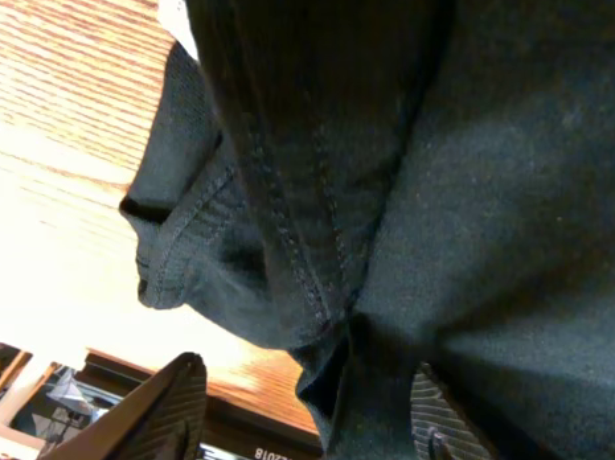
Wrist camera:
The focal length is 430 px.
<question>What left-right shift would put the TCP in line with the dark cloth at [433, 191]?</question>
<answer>Right: 2.7 centimetres.</answer>
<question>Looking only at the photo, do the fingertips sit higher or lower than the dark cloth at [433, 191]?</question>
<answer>Lower.</answer>
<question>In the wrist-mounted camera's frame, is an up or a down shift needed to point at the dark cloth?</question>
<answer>Up.</answer>
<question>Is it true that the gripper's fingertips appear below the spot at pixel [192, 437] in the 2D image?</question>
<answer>No.</answer>
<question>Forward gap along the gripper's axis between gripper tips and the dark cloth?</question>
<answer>1.6 centimetres.</answer>
